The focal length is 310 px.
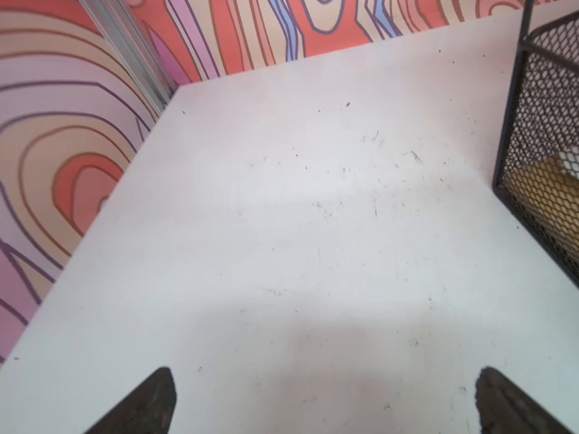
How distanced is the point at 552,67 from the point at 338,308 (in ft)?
0.512

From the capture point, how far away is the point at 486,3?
0.350 m

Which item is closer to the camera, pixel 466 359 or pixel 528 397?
pixel 528 397

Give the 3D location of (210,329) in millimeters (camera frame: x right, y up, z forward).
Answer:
(-50, -68, 208)

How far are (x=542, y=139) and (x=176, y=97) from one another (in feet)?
1.407

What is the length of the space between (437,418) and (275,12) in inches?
17.21

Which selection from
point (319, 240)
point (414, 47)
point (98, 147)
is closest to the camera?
point (319, 240)

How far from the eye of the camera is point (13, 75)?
0.323 metres

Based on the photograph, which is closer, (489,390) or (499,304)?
(489,390)

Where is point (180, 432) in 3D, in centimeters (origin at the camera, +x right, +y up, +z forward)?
(-5.8, -10.9, 17.7)

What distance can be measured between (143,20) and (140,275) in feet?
1.171

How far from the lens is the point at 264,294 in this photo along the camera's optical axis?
210mm

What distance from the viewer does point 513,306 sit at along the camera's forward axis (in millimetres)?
154

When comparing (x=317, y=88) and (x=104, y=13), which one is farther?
(x=104, y=13)

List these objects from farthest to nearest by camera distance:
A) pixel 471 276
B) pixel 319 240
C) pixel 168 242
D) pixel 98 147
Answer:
pixel 98 147
pixel 168 242
pixel 319 240
pixel 471 276

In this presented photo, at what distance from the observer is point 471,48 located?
0.991 feet

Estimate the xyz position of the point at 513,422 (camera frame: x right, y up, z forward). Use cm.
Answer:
(5.6, -4.8, 7.3)

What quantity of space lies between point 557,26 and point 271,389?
0.222 m

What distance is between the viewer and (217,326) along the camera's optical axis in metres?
0.208

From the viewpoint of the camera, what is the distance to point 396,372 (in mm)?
156

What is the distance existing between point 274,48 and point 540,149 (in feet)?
1.198

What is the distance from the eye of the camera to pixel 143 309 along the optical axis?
238 mm

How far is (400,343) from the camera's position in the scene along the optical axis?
16.3cm
